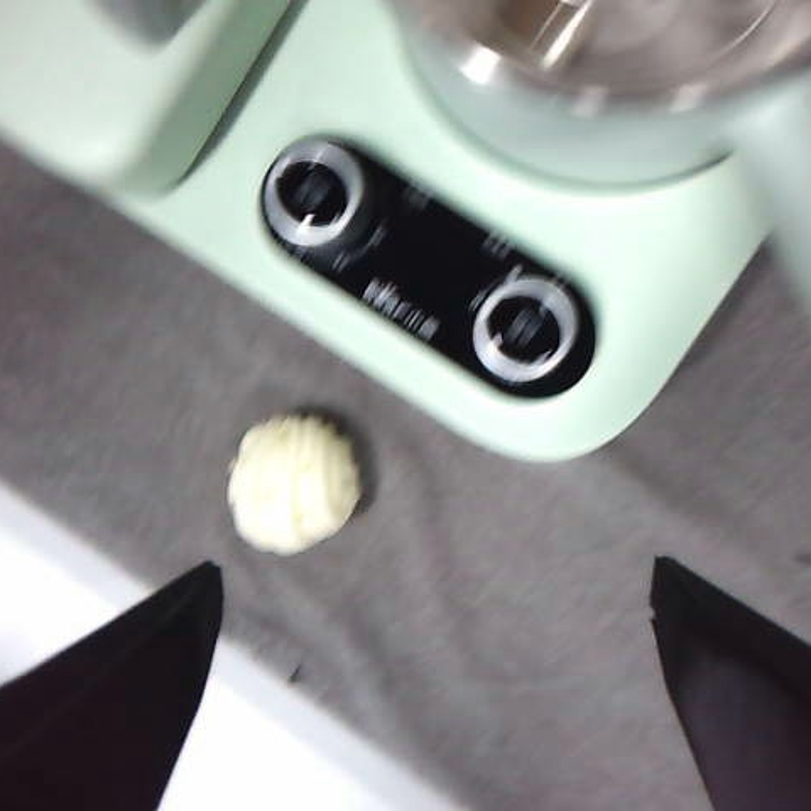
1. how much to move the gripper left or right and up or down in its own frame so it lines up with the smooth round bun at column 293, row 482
left 5.8 cm, then down 6.8 cm
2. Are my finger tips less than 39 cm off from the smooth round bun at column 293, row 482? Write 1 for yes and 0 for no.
1
